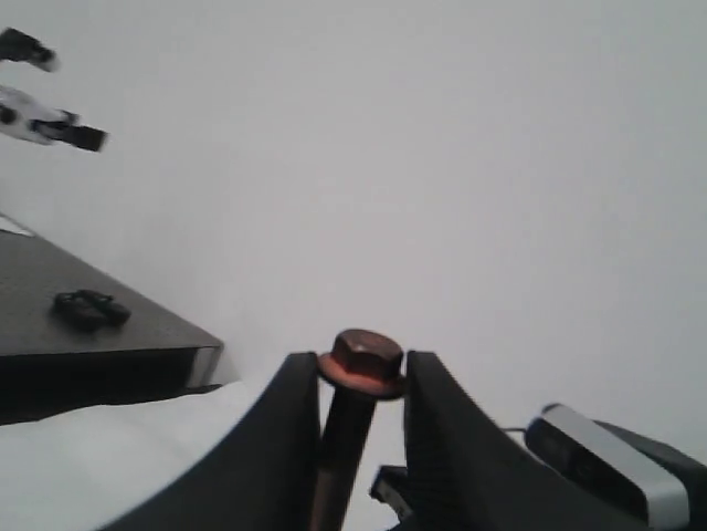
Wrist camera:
more distant of the spot at pixel (172,19) / the spot at pixel (611,303): the spot at pixel (172,19)
the spot at pixel (611,303) to the spot at pixel (113,156) straight line: 32 inches
farthest of the spot at pixel (260,123) and the spot at pixel (477,310): the spot at pixel (260,123)
point-to-point distance the spot at pixel (634,44)–the spot at pixel (477,310): 15 inches
depth reading for the spot at pixel (634,44): 26 inches
the spot at pixel (113,156) range from camera: 37 inches
